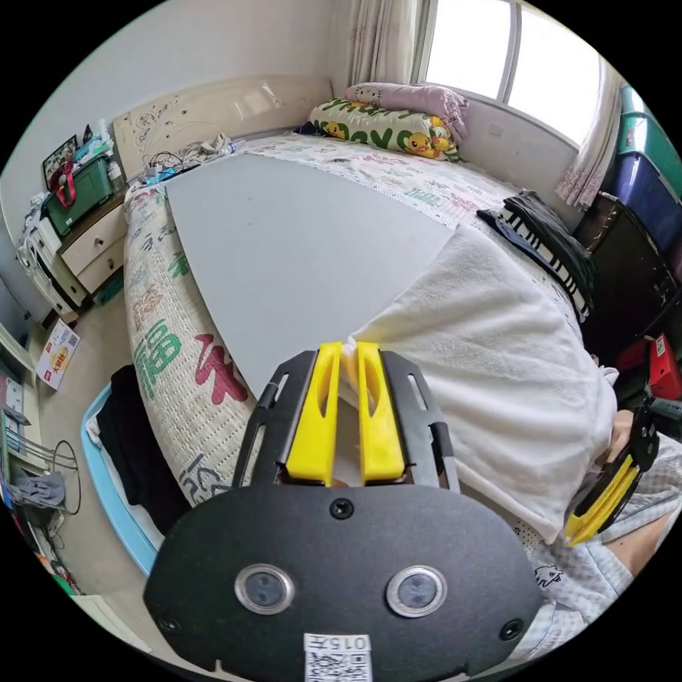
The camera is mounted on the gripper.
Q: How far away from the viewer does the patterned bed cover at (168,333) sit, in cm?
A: Approximately 30.3 cm.
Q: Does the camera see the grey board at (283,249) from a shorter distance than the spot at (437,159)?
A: Yes.
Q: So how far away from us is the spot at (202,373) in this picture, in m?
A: Approximately 0.271 m.
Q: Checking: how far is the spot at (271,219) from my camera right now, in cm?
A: Approximately 46.6 cm.
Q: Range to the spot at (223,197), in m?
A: Approximately 0.569 m.
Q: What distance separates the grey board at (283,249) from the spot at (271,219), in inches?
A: Approximately 5.9 in.
